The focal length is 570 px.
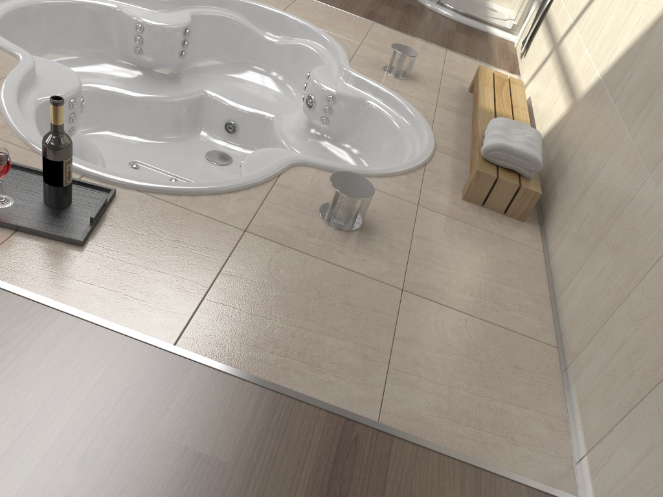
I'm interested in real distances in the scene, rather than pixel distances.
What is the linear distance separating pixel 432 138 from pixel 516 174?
468 millimetres

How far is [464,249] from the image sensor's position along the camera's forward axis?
6.45ft

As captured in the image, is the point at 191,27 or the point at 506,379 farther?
the point at 191,27

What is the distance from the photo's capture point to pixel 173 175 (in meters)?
2.92

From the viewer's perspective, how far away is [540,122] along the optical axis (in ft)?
9.32

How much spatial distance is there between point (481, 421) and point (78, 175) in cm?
131

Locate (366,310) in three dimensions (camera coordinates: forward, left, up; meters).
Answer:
(1.59, -0.10, -0.17)

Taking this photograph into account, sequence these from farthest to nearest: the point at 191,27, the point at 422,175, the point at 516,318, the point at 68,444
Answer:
the point at 191,27, the point at 422,175, the point at 516,318, the point at 68,444

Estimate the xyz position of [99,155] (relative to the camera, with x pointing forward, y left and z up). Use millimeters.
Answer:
(2455, 993, 397)

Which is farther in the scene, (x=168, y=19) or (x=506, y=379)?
(x=168, y=19)

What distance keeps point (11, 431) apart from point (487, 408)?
1.06m

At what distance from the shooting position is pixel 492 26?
4333 millimetres

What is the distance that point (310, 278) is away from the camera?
1.62m

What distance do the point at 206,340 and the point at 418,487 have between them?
0.58m

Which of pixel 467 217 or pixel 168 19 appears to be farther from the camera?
pixel 168 19

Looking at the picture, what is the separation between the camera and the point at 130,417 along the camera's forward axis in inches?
45.3

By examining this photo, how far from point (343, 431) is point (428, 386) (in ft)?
0.93

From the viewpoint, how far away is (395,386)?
1.41 meters

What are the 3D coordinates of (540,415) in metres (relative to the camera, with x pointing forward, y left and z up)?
(1.48, -0.54, -0.43)

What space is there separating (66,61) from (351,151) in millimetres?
1504

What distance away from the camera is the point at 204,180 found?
296 cm

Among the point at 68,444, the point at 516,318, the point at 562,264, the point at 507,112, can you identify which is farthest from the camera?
the point at 507,112

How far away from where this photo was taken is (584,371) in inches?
60.5
